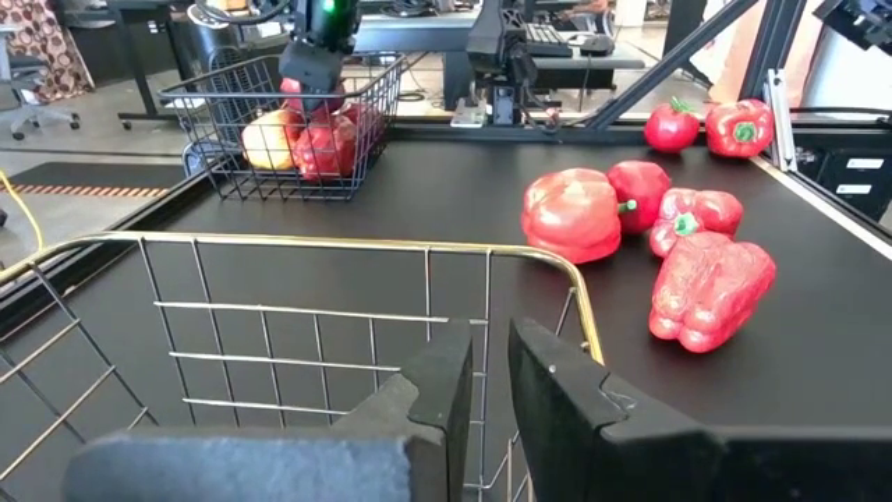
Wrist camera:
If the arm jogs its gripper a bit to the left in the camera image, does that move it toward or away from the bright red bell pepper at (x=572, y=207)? away from
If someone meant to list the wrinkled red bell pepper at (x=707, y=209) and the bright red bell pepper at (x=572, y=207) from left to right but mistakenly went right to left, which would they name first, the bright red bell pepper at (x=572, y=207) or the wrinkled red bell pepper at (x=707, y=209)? the wrinkled red bell pepper
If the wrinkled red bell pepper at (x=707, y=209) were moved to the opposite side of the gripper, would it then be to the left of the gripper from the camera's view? yes
